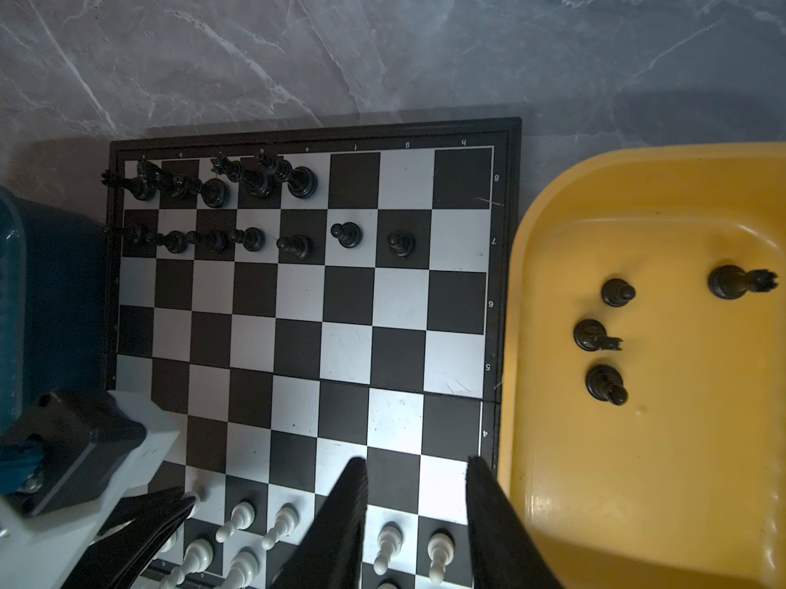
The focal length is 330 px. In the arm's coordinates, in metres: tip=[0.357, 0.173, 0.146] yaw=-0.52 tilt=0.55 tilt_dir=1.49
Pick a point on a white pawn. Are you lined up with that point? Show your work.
White pawn: at (287, 518)
Spot straight below the gripper: (457, 377)
Error right in the image ≈ -0.113 m
Error up in the image ≈ -0.092 m
Image right, in the arm's axes = (cos(yaw), sin(yaw)) = (cos(-0.52), sin(-0.52)) = (0.868, -0.497)
Image up, in the arm's axes = (-sin(yaw), cos(yaw)) = (0.497, 0.868)
Move = error right × image right + error up × image up = -0.113 × (0.868, -0.497) + (-0.092) × (0.497, 0.868) = (-0.144, -0.024) m
Target = tip + move = (0.357, 0.173) + (-0.144, -0.024) = (0.213, 0.149) m
Length of the move = √((-0.144)² + (-0.024)²) = 0.146 m
Lined up (within 0.02 m)? 0.146 ≥ 0.02, so no
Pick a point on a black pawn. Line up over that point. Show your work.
Black pawn: at (346, 231)
Spot straight below the gripper: (457, 377)
Error right in the image ≈ -0.065 m
Error up in the image ≈ 0.084 m
Image right, in the arm's axes = (cos(yaw), sin(yaw)) = (cos(-0.52), sin(-0.52)) = (0.868, -0.497)
Image up, in the arm's axes = (-sin(yaw), cos(yaw)) = (0.497, 0.868)
Move = error right × image right + error up × image up = -0.065 × (0.868, -0.497) + 0.084 × (0.497, 0.868) = (-0.015, 0.105) m
Target = tip + move = (0.357, 0.173) + (-0.015, 0.105) = (0.342, 0.278) m
Length of the move = √((-0.015)² + 0.105²) = 0.106 m
Already lined up (within 0.02 m)? 0.106 ≥ 0.02, so no
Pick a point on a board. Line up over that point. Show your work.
Board: at (333, 357)
Spot straight below the gripper: (457, 377)
Error right in the image ≈ -0.082 m
Error up in the image ≈ 0.008 m
Image right, in the arm's axes = (cos(yaw), sin(yaw)) = (cos(-0.52), sin(-0.52)) = (0.868, -0.497)
Image up, in the arm's axes = (-sin(yaw), cos(yaw)) = (0.497, 0.868)
Move = error right × image right + error up × image up = -0.082 × (0.868, -0.497) + 0.008 × (0.497, 0.868) = (-0.067, 0.048) m
Target = tip + move = (0.357, 0.173) + (-0.067, 0.048) = (0.290, 0.221) m
Length of the move = √((-0.067)² + 0.048²) = 0.082 m
Already lined up (within 0.02 m)? 0.082 ≥ 0.02, so no
